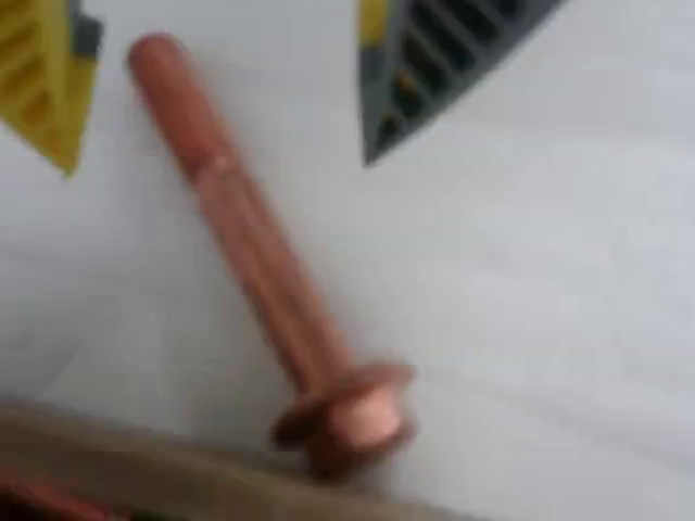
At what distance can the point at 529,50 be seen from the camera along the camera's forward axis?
15.5 cm

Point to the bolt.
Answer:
(254,254)

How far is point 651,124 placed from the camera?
0.159 m

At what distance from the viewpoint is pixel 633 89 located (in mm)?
157

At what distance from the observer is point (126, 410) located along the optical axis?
16.3cm
